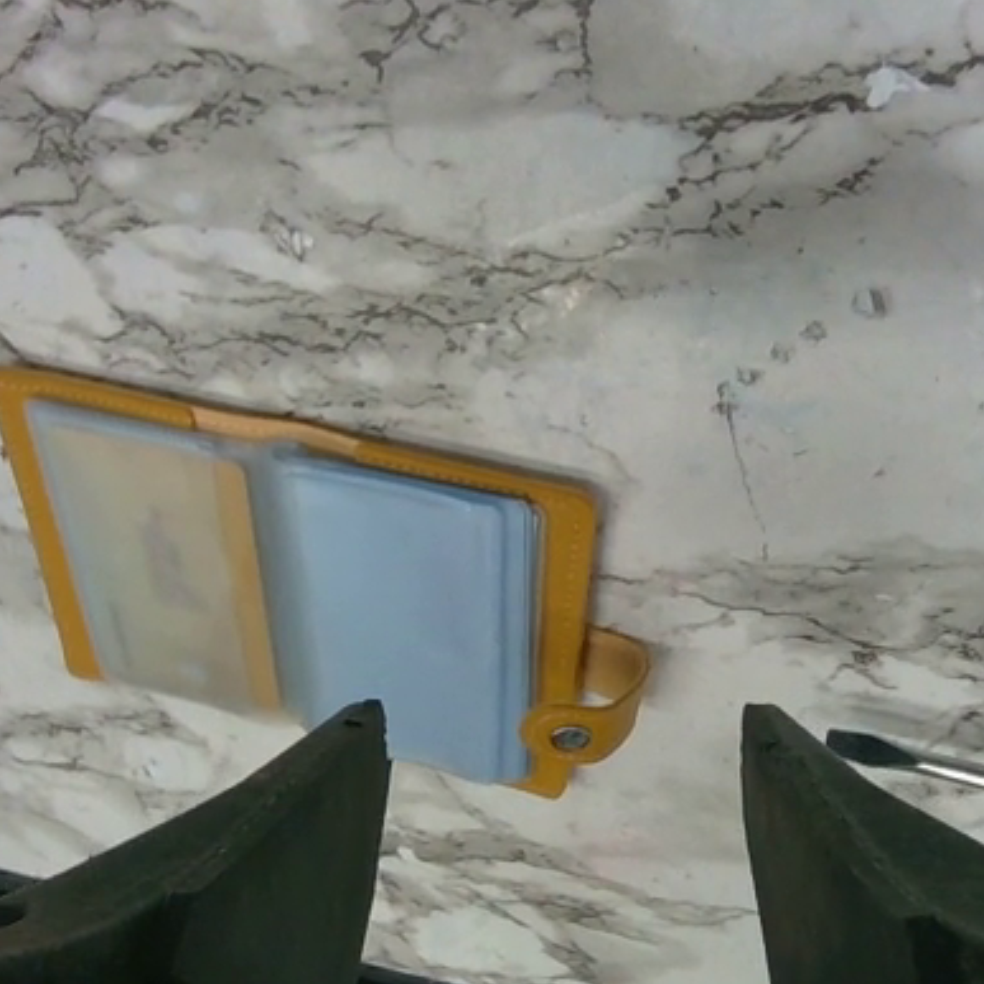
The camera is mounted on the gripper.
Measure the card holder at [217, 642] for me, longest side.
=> 0.174 m
